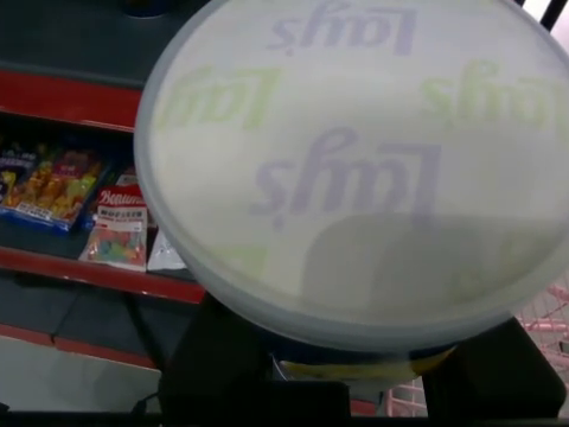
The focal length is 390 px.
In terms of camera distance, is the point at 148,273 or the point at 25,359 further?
the point at 25,359

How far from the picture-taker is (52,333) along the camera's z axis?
1.07 m

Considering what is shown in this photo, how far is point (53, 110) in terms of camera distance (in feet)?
1.32

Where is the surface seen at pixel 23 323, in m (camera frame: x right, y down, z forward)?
(-0.694, 0.293, 1.085)

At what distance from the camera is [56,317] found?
1089 millimetres

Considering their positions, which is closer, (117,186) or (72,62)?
(72,62)

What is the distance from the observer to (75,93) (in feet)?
1.28

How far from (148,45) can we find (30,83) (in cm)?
11.9

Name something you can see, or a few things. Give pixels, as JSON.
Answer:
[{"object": "lidded can", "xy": [368, 166]}]

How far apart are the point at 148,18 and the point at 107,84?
13.1cm

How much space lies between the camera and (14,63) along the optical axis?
1.307 ft

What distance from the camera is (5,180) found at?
2.704 ft

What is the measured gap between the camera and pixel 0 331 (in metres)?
1.10

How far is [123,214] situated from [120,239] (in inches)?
1.86

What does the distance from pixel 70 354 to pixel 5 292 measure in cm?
25.9

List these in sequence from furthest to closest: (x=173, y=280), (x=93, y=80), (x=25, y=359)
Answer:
(x=25, y=359), (x=173, y=280), (x=93, y=80)

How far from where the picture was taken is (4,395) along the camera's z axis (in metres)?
1.04

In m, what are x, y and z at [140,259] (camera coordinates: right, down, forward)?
(-0.260, 0.084, 0.729)
